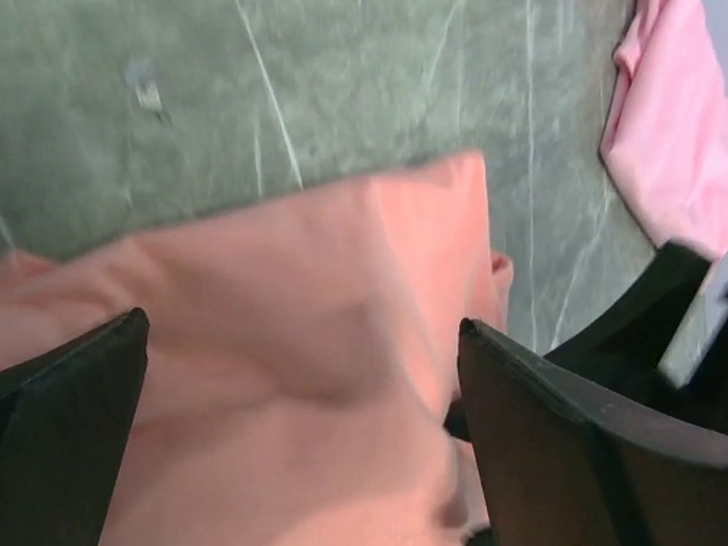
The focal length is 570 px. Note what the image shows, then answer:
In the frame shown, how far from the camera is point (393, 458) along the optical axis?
0.207 meters

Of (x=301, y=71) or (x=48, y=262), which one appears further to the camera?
(x=301, y=71)

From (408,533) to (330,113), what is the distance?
0.162m

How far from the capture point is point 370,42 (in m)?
0.235

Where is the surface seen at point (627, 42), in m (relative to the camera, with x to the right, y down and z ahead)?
(0.200, -0.175, 0.437)

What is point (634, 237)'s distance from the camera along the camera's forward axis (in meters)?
0.475

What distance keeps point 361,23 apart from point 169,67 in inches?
3.73

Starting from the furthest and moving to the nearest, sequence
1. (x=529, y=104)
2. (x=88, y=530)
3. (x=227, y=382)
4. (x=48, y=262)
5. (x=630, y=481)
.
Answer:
(x=529, y=104) > (x=227, y=382) > (x=48, y=262) > (x=88, y=530) > (x=630, y=481)

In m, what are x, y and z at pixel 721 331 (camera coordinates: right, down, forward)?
(0.135, 0.022, 0.223)

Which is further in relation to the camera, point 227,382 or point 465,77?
point 465,77

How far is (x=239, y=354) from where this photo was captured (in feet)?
0.578

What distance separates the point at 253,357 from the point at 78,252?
0.202ft

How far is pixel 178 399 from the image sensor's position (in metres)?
0.163

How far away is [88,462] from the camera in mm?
111

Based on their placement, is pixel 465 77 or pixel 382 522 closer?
pixel 382 522

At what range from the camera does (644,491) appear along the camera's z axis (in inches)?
2.56

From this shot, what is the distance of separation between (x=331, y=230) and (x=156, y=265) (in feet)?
0.210

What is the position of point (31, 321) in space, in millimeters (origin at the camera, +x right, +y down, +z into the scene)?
(-82, 12, 134)

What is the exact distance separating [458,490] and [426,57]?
0.629ft

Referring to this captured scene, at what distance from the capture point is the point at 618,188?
0.441 meters

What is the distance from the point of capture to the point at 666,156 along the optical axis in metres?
0.462

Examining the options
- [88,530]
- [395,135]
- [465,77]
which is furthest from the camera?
[465,77]

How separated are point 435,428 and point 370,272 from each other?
0.223 ft
